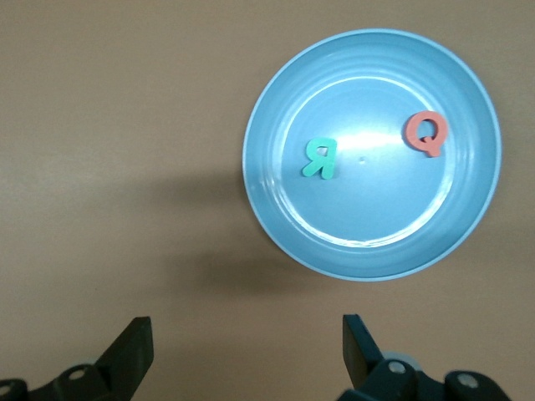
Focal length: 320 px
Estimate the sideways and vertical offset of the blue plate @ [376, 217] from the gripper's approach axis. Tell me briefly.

It's 10.3 centimeters right and 3.3 centimeters up.

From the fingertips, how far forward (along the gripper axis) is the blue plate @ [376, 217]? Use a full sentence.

Ignoring sideways offset, the blue plate is ahead of the fingertips along the tool axis by 11.5 centimeters.

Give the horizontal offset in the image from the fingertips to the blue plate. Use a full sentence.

With respect to the gripper tips, the lateral displacement of the blue plate is 10.3 centimeters right.

